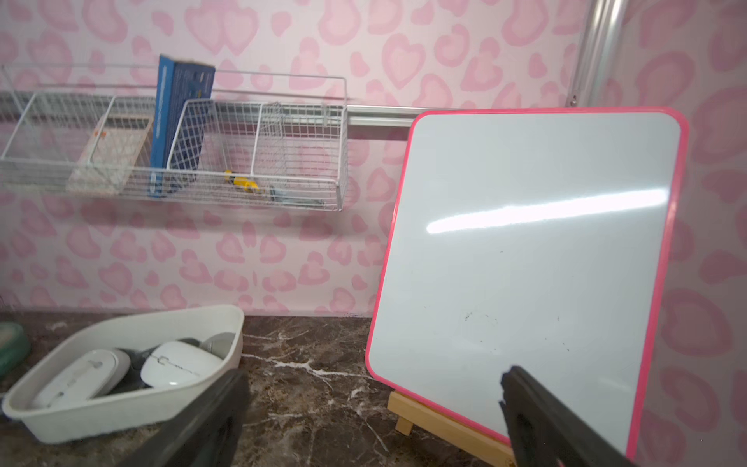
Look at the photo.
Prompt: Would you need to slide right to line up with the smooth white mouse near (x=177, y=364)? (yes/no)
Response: no

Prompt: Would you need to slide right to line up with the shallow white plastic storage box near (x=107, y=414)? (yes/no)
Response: no

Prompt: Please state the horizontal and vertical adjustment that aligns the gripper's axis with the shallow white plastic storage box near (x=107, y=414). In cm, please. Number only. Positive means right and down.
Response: (-32.6, 24.1)

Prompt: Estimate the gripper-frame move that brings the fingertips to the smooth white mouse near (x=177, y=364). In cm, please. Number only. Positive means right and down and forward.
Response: (-27.2, 22.6, 18.6)

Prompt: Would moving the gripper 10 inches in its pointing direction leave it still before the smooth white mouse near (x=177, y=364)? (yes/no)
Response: no

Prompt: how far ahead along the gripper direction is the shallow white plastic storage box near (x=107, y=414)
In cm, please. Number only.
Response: 13.0

